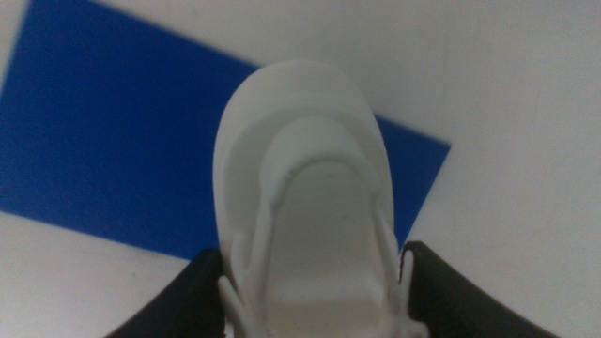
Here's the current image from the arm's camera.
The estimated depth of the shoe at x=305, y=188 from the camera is 0.111m.
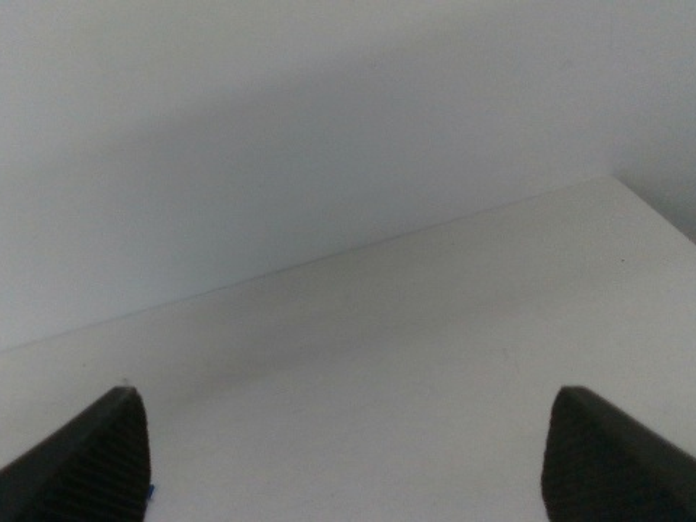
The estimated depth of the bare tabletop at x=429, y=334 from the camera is 0.490m.
